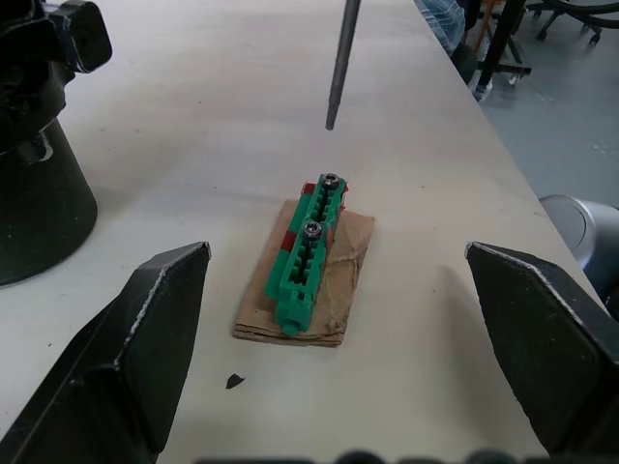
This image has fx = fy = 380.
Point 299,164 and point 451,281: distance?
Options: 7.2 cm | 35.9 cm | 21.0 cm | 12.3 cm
7.2 cm

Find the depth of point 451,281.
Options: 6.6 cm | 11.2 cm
11.2 cm

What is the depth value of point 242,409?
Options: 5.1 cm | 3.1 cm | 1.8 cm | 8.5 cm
8.5 cm

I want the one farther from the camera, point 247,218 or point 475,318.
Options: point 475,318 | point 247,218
point 247,218

